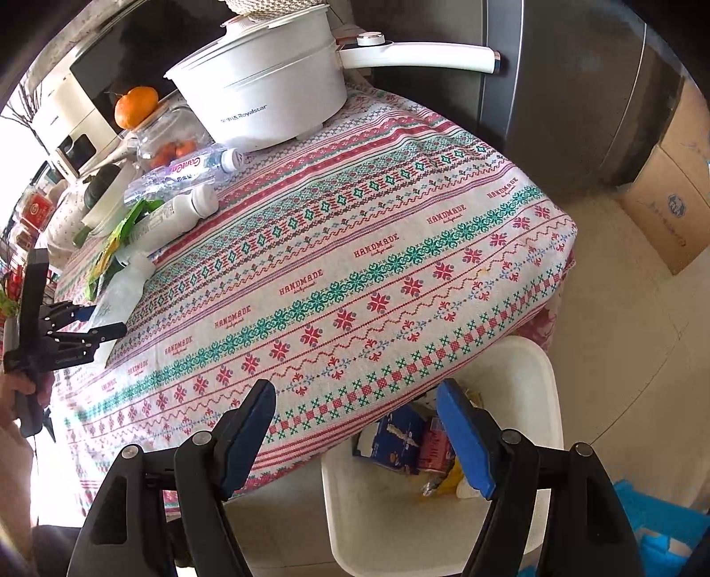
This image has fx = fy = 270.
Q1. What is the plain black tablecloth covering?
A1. The tablecloth isn't plain black; it is a white one with red and green patterns, and it covers the table.

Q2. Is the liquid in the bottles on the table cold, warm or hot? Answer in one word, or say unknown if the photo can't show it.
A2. Unknown

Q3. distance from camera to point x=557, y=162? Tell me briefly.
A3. 14.4 in.

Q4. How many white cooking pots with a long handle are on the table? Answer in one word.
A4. One

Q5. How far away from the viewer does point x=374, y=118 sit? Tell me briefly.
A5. 11.7 in, roughly.

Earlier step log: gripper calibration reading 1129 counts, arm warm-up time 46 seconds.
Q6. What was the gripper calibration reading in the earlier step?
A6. The gripper calibration reading was 1129 counts.

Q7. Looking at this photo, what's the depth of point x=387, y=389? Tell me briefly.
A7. 6.9 in from the camera.

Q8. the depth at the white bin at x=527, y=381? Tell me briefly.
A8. About 9.3 in from the camera.

